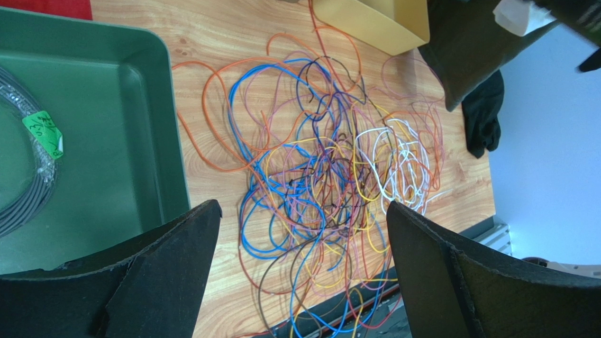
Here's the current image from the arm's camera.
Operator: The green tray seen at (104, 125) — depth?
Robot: 230mm
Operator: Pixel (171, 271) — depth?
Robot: 96mm
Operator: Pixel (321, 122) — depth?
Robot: 373mm
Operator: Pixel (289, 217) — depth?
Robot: 322mm
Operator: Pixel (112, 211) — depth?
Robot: 228mm
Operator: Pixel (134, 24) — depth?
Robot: 251mm
